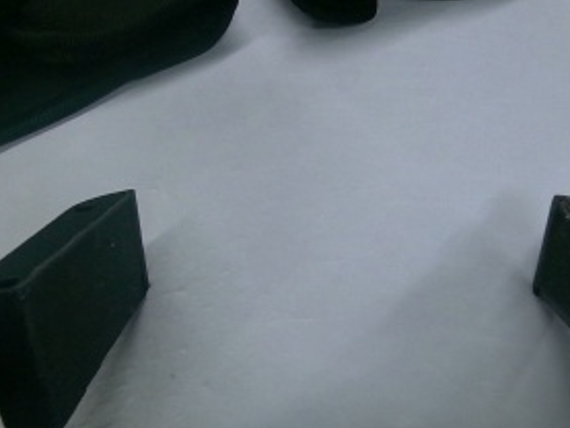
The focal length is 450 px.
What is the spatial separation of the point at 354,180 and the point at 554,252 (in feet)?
0.155

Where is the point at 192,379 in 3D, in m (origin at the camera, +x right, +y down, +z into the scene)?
(-0.019, 0.034, 0.091)

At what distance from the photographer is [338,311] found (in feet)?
0.316

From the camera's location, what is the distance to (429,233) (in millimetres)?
104

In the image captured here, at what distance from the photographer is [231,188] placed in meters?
0.111

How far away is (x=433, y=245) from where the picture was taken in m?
0.103

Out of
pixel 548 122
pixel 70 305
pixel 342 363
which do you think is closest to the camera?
pixel 70 305

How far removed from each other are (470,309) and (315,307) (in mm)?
34

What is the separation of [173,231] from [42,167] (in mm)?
39

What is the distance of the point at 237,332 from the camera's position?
0.095 meters

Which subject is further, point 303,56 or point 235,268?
point 303,56

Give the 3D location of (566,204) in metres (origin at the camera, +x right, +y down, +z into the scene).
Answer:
(0.053, -0.002, 0.081)

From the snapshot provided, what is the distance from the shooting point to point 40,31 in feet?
0.373

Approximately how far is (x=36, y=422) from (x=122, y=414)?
2.5 centimetres

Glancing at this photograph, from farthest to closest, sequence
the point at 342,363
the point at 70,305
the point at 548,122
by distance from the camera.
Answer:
the point at 548,122
the point at 342,363
the point at 70,305

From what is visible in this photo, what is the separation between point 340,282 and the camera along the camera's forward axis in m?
0.099

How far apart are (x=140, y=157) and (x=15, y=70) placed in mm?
37

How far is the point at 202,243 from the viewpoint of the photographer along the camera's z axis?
0.105 meters

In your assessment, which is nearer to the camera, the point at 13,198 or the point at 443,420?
the point at 443,420

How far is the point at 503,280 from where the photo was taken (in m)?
0.099

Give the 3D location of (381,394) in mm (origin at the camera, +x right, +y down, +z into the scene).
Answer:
(20, 37, 89)

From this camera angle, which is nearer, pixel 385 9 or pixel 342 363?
pixel 342 363

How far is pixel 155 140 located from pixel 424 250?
0.239 ft
